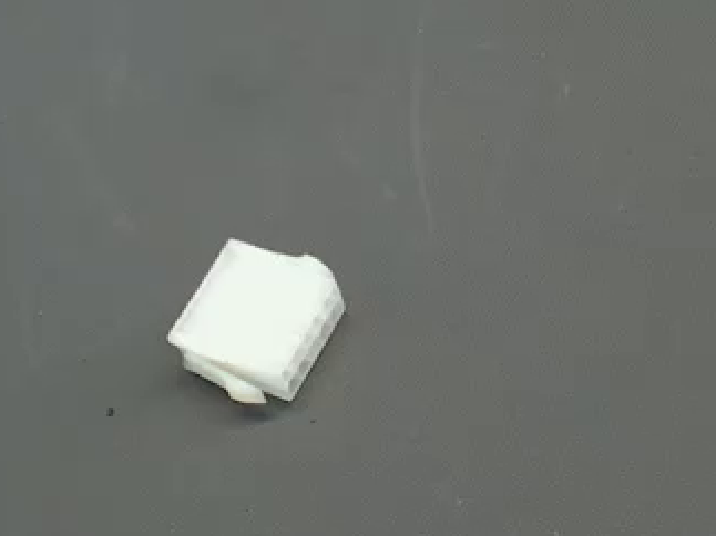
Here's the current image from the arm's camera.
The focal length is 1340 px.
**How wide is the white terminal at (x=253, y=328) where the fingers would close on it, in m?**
0.027 metres

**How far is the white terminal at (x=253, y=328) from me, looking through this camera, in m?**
0.251 metres

